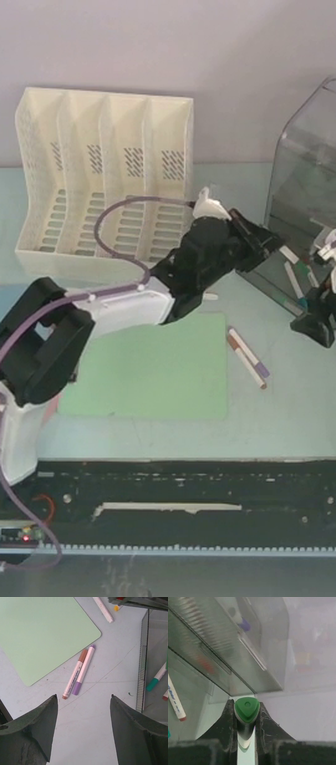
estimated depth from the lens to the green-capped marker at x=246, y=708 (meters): 0.116
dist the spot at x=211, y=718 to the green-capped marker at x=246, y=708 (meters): 0.295
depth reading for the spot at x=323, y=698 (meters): 0.568
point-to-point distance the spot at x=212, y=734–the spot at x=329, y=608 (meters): 0.548
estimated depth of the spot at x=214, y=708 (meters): 0.407
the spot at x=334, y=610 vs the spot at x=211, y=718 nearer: spot at x=211, y=718
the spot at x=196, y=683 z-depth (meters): 0.366
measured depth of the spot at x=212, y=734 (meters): 0.084
